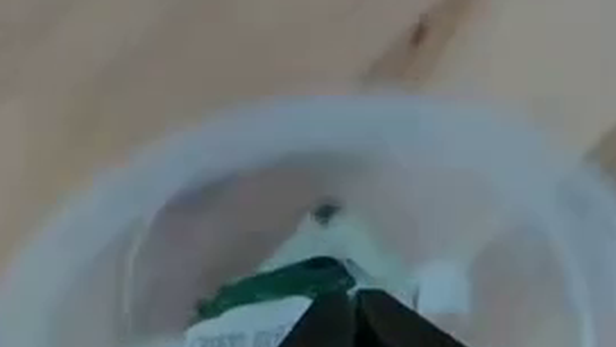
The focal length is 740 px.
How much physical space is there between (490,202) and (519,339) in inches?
1.59

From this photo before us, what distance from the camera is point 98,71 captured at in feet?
0.479

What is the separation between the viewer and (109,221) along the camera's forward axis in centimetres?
15.5

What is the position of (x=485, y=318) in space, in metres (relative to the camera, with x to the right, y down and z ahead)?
(0.044, 0.036, 0.184)

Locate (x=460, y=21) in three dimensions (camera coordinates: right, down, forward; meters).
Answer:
(0.032, -0.032, 0.156)

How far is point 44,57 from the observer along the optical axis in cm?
14.3

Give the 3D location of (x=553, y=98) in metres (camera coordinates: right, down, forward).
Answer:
(0.055, -0.017, 0.166)

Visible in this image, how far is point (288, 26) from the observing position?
5.91 inches

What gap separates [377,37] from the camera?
0.154m

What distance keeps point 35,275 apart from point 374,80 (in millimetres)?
85

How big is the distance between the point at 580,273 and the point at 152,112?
112 mm

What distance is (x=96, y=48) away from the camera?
0.474ft

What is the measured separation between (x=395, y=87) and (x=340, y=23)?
0.73 inches

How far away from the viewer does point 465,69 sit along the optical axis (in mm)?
160

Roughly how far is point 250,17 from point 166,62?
19mm

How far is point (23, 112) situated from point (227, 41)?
0.043 m

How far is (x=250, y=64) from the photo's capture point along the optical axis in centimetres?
15.1

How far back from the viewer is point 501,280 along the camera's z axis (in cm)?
18.2
